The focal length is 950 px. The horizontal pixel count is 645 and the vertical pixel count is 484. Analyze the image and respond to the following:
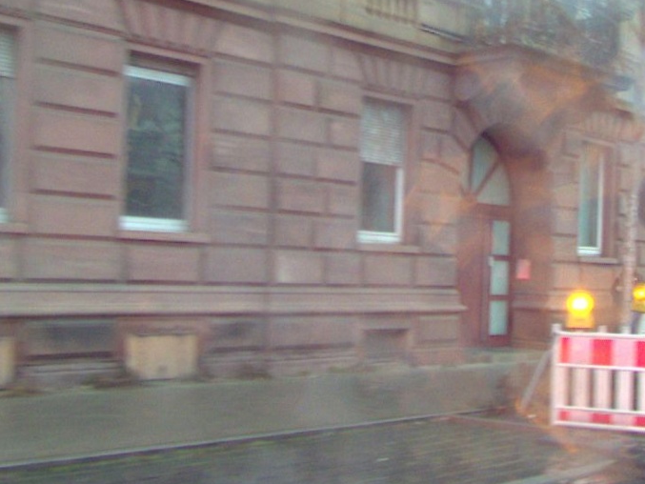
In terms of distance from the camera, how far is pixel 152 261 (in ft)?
34.3

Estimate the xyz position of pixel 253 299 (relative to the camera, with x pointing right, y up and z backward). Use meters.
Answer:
(-0.84, -0.68, -11.46)

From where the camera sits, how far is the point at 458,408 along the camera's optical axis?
32.5 ft

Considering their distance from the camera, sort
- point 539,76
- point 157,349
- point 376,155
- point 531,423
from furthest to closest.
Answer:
point 539,76, point 376,155, point 157,349, point 531,423

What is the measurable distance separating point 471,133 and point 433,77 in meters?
1.06

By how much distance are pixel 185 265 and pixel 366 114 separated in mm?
3699

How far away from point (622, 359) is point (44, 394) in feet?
18.4

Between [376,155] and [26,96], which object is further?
[376,155]

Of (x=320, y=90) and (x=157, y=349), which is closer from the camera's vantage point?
(x=157, y=349)

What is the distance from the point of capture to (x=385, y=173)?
1378cm

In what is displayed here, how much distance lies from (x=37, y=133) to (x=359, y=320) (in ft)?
16.7

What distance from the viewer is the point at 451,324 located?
13847 mm

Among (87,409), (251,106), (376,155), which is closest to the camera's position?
(87,409)

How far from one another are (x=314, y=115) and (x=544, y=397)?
4.43 metres

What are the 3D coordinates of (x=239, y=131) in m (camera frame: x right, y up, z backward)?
(-1.00, 1.28, -11.35)

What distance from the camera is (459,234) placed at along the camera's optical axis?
15.3 meters

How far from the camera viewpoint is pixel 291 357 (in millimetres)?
11705

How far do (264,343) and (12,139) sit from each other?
3.84m

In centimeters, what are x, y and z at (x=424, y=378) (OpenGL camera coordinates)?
(127, -166, -1197)

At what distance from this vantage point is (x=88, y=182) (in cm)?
990

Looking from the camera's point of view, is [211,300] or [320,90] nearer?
[211,300]

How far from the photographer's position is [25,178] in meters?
9.47

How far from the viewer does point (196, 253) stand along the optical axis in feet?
35.7
